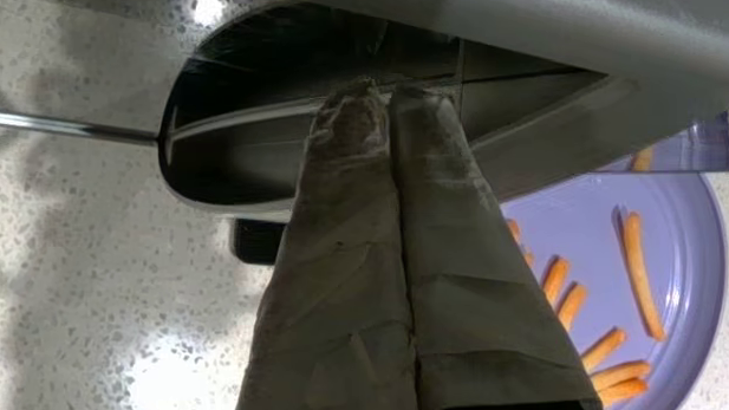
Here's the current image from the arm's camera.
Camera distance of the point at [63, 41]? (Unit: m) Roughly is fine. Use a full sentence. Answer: Measured from the camera, the point at [63, 41] is 0.32 meters away.
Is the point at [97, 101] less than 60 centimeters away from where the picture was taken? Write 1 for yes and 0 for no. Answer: 1
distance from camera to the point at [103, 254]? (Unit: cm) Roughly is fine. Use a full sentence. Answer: The point at [103, 254] lies at roughly 33 centimeters from the camera.
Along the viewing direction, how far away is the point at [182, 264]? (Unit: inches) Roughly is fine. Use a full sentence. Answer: From where the picture was taken, the point at [182, 264] is about 14 inches away.
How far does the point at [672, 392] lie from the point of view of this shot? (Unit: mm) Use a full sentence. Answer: The camera is separated from the point at [672, 392] by 482 millimeters.
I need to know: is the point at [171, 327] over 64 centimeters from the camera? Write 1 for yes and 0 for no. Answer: 0
